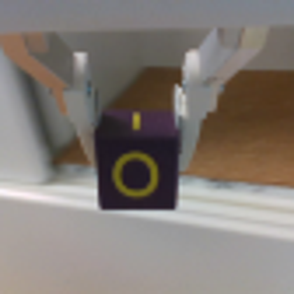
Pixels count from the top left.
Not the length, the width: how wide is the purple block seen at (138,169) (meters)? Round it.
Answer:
0.04
